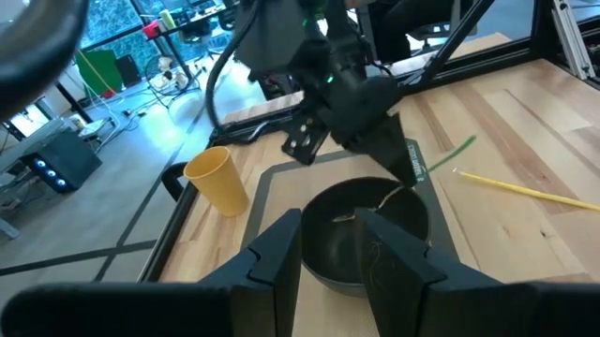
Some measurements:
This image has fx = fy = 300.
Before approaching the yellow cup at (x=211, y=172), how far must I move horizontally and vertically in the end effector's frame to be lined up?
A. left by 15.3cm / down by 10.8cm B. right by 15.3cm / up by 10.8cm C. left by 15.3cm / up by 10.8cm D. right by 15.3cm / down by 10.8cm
A. left by 15.3cm / down by 10.8cm

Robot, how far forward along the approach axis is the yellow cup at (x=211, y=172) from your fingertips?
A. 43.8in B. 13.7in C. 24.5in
B. 13.7in

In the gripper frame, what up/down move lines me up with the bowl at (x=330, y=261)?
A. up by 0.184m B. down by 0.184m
B. down by 0.184m

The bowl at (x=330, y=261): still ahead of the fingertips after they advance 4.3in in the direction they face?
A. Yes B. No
A. Yes

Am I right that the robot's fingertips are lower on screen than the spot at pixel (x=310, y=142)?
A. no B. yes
B. yes

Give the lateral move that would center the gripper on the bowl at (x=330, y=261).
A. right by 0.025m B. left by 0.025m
A. right by 0.025m

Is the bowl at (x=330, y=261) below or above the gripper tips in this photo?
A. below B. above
A. below

